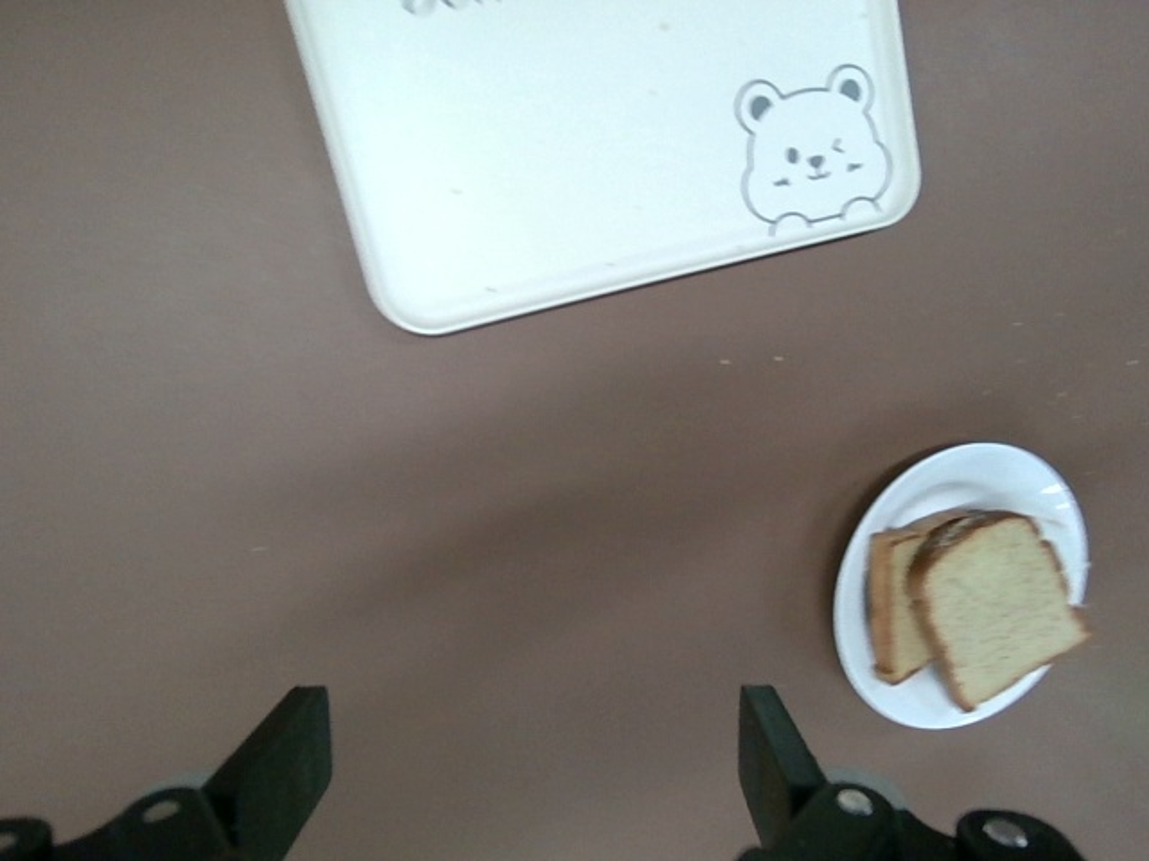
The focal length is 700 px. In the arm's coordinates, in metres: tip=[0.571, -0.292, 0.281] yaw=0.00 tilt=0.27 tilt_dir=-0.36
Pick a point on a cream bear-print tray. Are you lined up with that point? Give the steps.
Cream bear-print tray: pixel (541, 153)
Spot straight below the gripper: (450, 459)
Offset right in the image ~ 0.065 m
Offset up in the image ~ 0.187 m
Image right, in the arm's axes = (cos(yaw), sin(yaw)) = (cos(0.00), sin(0.00)) = (1.000, 0.000)
Image up, in the arm's axes = (-sin(yaw), cos(yaw)) = (0.000, 1.000)
Move = offset right * image right + offset up * image up = 0.065 * (1.000, 0.000) + 0.187 * (0.000, 1.000) = (0.065, 0.187) m
Target = tip + move = (0.571, -0.292) + (0.065, 0.187) = (0.636, -0.105) m
Length of the move = sqrt(0.065**2 + 0.187**2) = 0.198 m
Lined up (within 0.02 m)? 0.198 >= 0.02, so no
